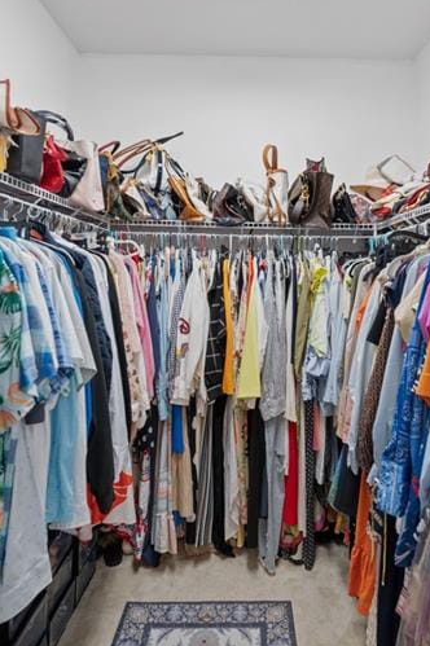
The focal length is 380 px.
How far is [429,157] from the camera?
194 cm

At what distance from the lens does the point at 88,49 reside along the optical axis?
2.13 meters

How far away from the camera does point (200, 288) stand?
5.80 feet

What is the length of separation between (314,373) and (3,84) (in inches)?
60.8

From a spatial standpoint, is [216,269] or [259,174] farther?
[259,174]

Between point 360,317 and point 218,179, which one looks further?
point 218,179

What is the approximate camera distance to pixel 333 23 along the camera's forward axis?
175cm

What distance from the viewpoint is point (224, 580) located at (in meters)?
1.96

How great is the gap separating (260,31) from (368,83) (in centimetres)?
74

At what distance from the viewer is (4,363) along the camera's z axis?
35.4 inches

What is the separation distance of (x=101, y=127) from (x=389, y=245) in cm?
183

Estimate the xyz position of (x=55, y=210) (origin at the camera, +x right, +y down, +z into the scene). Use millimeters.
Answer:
(-662, -489, 1600)

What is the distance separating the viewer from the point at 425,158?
6.54ft

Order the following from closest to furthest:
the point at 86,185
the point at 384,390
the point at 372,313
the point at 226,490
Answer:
the point at 384,390 < the point at 372,313 < the point at 86,185 < the point at 226,490

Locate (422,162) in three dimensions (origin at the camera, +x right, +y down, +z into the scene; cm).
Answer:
(124, -97, 204)

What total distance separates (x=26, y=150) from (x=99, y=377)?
2.56 ft

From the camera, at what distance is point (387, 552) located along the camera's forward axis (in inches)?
44.0

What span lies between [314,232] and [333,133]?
69 cm

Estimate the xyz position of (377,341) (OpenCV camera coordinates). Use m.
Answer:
(0.54, 0.05, 1.22)

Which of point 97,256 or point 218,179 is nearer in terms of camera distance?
point 97,256

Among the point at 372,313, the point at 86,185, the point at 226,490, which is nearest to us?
the point at 372,313

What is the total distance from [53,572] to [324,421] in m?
1.25

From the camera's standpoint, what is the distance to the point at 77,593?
1860 millimetres
